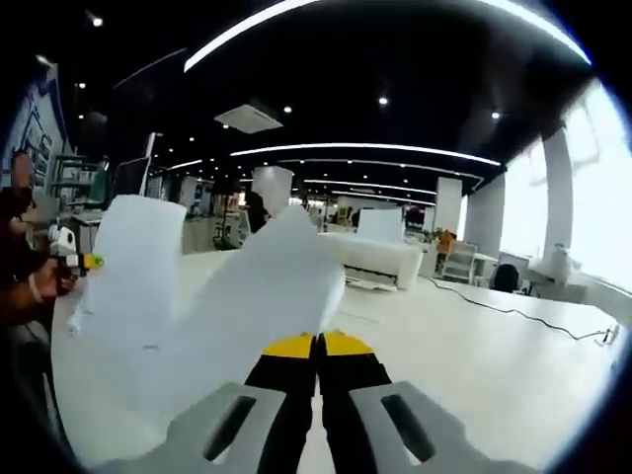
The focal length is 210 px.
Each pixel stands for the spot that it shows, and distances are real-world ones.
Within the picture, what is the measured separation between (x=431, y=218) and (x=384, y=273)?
524.0 centimetres

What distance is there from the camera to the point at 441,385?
213 mm

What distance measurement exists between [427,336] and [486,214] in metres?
5.461

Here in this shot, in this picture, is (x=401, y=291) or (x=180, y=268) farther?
(x=401, y=291)

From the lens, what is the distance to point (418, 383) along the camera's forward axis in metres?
0.227

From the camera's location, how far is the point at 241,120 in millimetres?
2986

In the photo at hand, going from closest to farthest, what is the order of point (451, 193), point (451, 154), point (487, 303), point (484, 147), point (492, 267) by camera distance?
point (487, 303) → point (492, 267) → point (484, 147) → point (451, 154) → point (451, 193)

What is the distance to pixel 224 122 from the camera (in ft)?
9.980

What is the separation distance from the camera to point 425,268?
9.388 ft

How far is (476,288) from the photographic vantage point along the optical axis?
0.767 metres

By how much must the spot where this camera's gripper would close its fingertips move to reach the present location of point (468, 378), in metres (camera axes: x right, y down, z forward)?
(0.239, 0.174, 0.087)

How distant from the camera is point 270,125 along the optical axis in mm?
3200

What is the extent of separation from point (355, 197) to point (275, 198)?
7.365 feet

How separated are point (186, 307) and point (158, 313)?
0.227ft

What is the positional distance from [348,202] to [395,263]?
515.3 cm

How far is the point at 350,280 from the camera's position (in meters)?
0.701

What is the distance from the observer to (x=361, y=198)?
220.70 inches

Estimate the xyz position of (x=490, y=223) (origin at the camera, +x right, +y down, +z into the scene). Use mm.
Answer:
(4134, -386, 3668)

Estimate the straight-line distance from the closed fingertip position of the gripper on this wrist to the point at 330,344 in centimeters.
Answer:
3.2

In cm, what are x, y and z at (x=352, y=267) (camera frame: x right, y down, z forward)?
(13.9, 10.8, 81.0)

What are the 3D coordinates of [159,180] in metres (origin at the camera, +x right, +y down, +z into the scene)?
(-2.852, -1.082, 2.858)

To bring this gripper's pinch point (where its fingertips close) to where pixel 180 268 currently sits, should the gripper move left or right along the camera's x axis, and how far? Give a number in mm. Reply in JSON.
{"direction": "left", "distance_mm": 460}

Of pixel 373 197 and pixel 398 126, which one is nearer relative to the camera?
pixel 398 126

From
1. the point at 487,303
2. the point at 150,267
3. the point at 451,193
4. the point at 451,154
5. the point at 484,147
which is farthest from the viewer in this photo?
the point at 451,193

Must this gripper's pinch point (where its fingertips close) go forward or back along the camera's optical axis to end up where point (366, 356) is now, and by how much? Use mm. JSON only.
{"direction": "back", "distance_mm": 47}

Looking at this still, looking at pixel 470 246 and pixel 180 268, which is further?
pixel 470 246

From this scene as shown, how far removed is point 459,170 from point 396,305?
213.42 inches
